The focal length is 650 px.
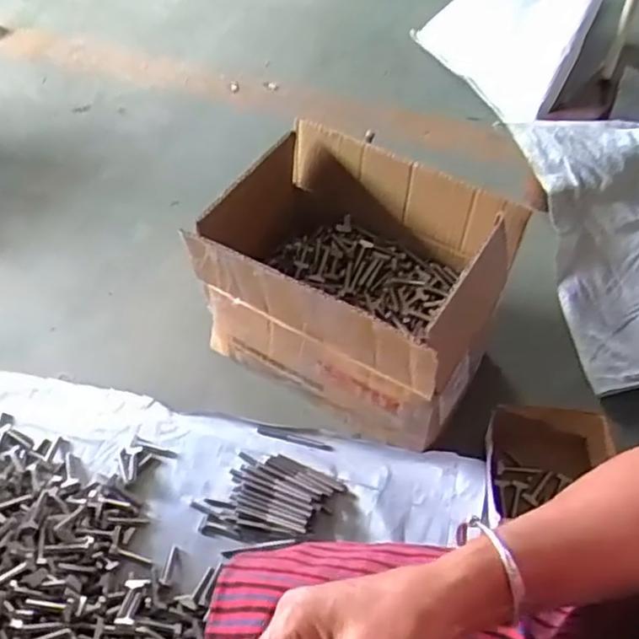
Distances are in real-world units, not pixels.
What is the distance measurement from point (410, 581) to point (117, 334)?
32.35 inches

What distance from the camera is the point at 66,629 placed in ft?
2.296

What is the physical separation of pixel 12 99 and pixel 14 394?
2.518ft

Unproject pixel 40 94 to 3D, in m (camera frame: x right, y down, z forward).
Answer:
(-0.590, -0.474, 1.379)

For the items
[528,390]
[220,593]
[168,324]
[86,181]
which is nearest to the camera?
[220,593]

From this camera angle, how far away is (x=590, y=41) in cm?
121.0

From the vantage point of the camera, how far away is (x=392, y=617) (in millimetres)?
311

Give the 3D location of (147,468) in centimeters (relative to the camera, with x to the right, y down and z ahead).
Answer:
(-22.9, 19.9, 87.3)

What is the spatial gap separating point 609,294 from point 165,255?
0.723m

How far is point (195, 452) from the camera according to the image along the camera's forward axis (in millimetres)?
884

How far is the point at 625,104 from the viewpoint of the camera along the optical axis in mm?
1231

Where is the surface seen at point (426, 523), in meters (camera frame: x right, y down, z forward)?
(0.132, 0.254, 0.810)

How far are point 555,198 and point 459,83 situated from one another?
0.505 metres

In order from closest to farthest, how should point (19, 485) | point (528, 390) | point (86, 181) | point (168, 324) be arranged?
point (19, 485), point (528, 390), point (168, 324), point (86, 181)

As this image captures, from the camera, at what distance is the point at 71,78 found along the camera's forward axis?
1399 mm

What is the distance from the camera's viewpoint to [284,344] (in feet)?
2.726

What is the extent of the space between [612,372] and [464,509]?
0.293 meters

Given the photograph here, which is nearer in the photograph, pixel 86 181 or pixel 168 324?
pixel 168 324

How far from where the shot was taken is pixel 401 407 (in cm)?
77.6

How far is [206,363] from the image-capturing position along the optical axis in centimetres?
106.0

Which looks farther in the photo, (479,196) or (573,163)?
(573,163)

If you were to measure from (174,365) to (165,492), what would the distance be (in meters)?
0.261

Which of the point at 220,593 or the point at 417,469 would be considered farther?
the point at 417,469
